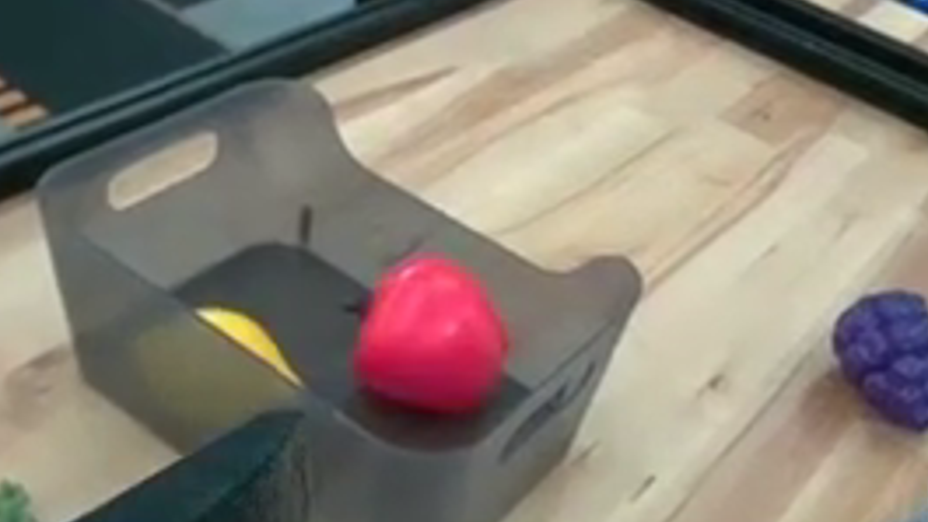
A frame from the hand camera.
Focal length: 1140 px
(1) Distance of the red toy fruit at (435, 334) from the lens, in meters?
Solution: 0.429
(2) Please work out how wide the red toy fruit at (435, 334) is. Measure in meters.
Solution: 0.055
